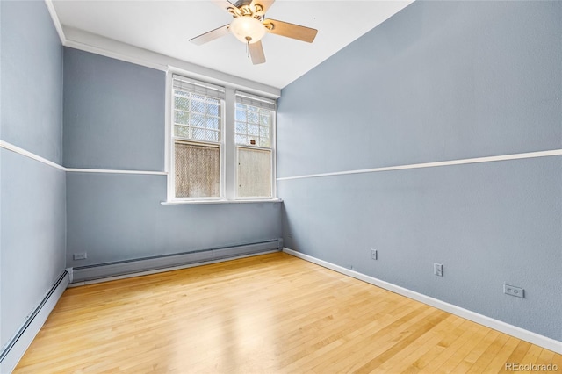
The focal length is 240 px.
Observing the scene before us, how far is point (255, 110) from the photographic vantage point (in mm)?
4473

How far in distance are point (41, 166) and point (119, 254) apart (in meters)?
1.47

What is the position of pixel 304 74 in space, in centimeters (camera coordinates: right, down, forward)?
(39, -189, 397)

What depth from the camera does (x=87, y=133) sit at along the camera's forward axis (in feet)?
9.71

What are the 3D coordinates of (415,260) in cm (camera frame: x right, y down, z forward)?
(138, 75, 242)

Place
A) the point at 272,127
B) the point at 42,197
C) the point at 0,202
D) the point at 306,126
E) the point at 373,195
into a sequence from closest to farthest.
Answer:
the point at 0,202
the point at 42,197
the point at 373,195
the point at 306,126
the point at 272,127

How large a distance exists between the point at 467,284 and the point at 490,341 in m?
0.44

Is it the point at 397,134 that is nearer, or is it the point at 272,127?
the point at 397,134

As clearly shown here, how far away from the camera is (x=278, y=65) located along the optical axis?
370 cm

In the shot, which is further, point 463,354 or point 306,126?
point 306,126

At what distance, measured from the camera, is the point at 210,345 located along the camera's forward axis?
5.57ft

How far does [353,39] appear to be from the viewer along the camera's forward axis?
3.08 m

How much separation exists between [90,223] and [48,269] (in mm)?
782

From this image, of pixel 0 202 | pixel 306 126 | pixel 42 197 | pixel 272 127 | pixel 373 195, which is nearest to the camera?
pixel 0 202

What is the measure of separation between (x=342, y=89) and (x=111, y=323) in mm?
3618

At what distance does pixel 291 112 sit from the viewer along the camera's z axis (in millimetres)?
4277

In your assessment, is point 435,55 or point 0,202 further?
point 435,55

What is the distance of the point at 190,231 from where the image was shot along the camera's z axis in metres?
3.59

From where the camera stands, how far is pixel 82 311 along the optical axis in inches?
86.7

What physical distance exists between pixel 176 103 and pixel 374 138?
9.69ft

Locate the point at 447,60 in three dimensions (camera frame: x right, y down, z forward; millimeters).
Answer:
(1555, -1186, 2215)

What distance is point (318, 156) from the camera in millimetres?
3680

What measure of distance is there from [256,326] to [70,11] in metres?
3.74
